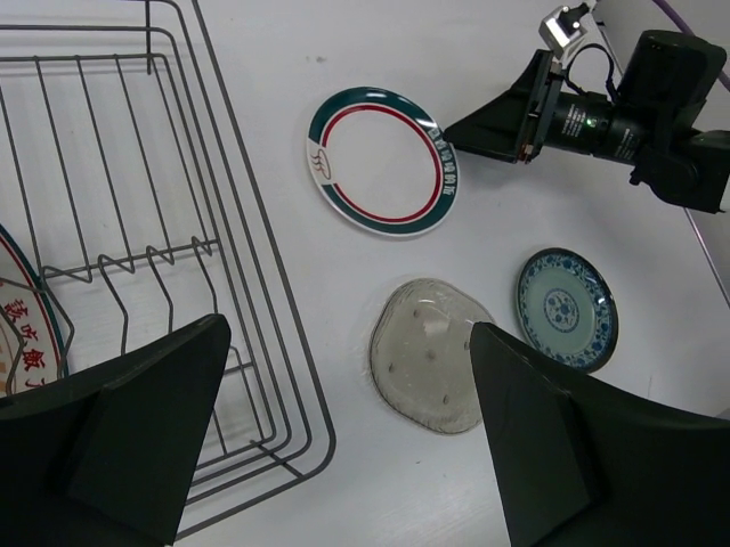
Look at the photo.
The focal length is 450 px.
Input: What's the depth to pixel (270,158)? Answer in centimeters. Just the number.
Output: 44.9
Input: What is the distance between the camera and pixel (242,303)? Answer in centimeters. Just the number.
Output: 39.9
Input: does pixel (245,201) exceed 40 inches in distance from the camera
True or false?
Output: false
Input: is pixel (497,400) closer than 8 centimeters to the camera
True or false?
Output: false
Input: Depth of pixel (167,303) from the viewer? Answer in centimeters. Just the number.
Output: 37.5
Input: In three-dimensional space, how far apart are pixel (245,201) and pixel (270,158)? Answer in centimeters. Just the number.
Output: 5.5
